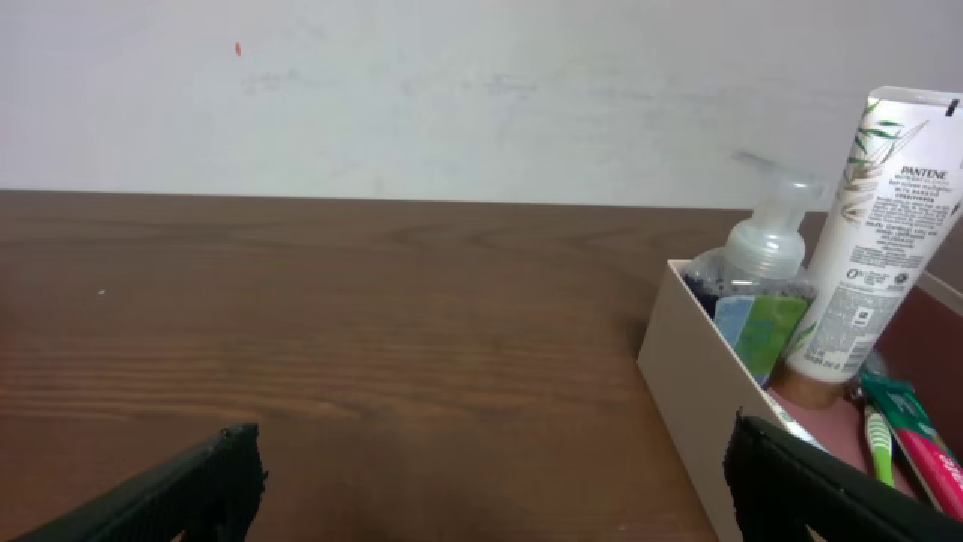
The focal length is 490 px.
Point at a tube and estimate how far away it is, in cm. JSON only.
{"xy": [894, 213], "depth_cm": 27.5}
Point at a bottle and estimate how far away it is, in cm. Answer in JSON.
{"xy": [747, 279], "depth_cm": 28.9}
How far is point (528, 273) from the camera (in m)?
0.48
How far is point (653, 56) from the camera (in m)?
0.55
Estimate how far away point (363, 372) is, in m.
0.35
